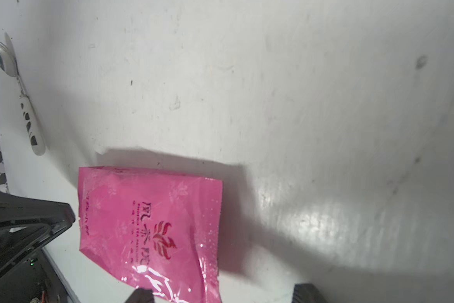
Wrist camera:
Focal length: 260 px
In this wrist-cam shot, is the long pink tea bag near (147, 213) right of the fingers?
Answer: nope
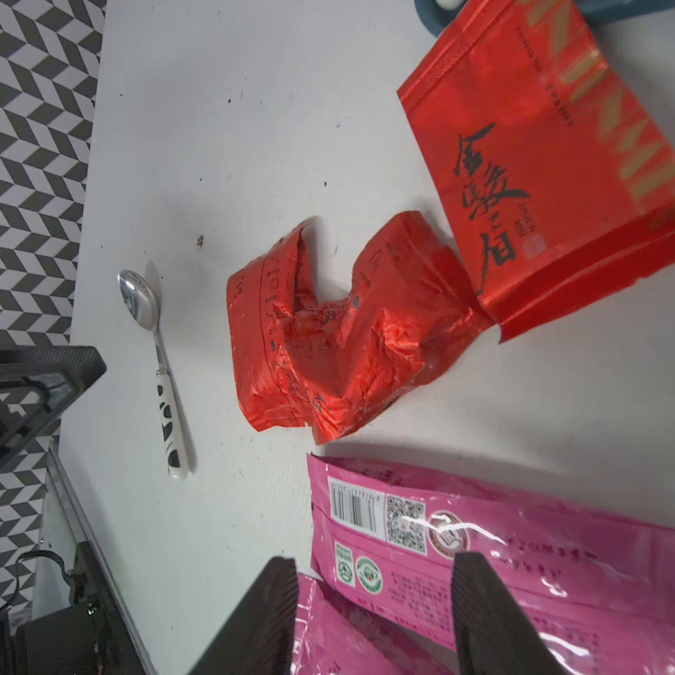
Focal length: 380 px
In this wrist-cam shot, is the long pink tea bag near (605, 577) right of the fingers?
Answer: yep
